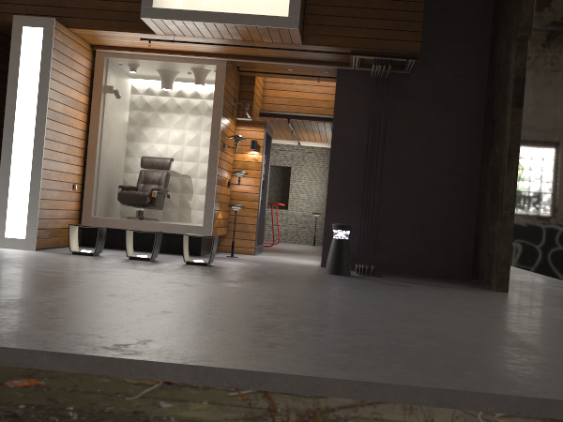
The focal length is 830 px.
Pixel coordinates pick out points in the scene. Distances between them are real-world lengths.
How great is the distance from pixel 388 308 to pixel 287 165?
1487 cm

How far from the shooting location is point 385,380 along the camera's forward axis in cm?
401

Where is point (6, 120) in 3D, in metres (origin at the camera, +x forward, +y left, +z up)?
(11.02, 3.64, 1.20)

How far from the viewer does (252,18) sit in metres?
10.4

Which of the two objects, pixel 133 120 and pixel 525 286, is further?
pixel 133 120

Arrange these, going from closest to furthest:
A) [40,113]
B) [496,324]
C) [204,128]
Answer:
[496,324] → [40,113] → [204,128]

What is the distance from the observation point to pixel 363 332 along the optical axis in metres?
5.65

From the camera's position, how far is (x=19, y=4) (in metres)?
11.6

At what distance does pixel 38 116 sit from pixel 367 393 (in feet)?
26.9

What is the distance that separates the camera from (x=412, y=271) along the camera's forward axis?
1250cm

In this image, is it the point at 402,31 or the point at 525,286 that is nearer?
the point at 402,31

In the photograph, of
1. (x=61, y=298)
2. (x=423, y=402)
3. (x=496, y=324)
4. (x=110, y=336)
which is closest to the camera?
(x=423, y=402)

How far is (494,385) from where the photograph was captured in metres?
4.09

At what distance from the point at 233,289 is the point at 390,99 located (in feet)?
18.4

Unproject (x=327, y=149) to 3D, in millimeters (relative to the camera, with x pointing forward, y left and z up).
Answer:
(22014, -1233, 1629)

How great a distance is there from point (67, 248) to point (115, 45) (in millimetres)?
3104

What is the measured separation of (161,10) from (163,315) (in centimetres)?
579

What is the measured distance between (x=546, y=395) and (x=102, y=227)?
790 cm

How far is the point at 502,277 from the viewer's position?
10439 millimetres

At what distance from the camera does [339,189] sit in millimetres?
12591

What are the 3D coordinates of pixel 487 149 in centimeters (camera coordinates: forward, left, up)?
(1195, -297, 89)

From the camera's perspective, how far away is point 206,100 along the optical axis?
1430 centimetres

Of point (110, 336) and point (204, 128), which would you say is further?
point (204, 128)
